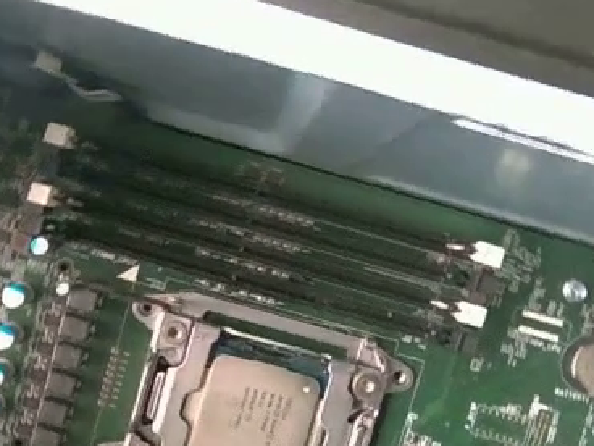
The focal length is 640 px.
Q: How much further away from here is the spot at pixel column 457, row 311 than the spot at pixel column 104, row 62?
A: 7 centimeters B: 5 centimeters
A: B
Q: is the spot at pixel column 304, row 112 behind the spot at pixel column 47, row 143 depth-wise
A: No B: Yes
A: A
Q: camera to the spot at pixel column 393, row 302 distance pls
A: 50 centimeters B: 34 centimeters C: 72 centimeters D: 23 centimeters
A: D
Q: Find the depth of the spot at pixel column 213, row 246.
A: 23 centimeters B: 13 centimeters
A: A
